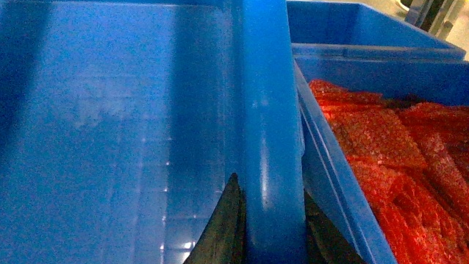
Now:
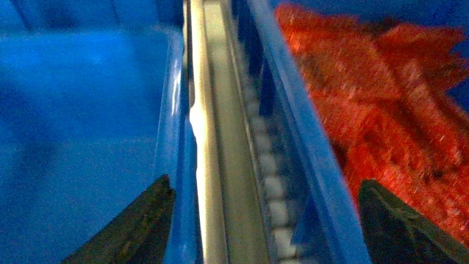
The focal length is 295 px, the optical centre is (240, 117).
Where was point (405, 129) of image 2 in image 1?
[434, 197]
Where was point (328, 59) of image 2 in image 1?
[357, 128]
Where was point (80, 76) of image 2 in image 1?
hidden
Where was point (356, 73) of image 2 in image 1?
[383, 142]
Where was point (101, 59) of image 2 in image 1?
hidden
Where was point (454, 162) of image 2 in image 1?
out of view
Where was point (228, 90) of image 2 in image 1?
hidden
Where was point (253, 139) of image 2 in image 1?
hidden
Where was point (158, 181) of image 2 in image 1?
on the gripper
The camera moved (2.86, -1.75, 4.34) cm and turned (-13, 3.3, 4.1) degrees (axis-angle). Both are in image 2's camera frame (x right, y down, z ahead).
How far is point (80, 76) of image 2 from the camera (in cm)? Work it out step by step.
Match in image 1: hidden, so can't triangulate
Estimated depth ≈ 33.3 cm
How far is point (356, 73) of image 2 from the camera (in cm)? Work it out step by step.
Match in image 1: (383, 142)
Lens distortion: small
Without the rotation = (383, 142) rotated by (13, -3.3, -4.1) degrees = (363, 65)
Parallax in y = 65 - 73 = -8 px, too small to triangulate
Estimated depth ≈ 39.4 cm
